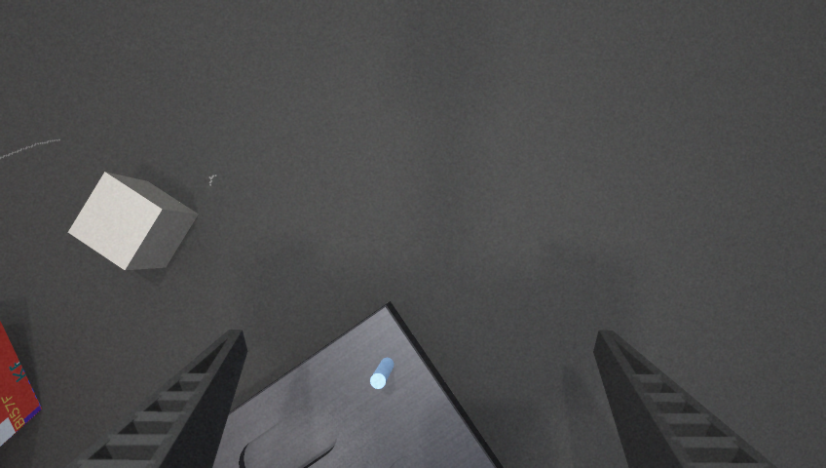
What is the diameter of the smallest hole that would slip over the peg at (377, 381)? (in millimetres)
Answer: 4 mm
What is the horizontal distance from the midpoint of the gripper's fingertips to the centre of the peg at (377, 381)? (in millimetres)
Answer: 22 mm
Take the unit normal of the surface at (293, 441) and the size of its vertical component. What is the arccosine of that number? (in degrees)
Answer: 0°
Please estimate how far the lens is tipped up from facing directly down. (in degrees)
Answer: 5°
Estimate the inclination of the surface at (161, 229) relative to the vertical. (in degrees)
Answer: 0°
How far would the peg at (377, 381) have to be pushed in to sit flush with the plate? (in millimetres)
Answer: 20 mm
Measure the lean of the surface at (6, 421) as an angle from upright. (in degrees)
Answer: 0°
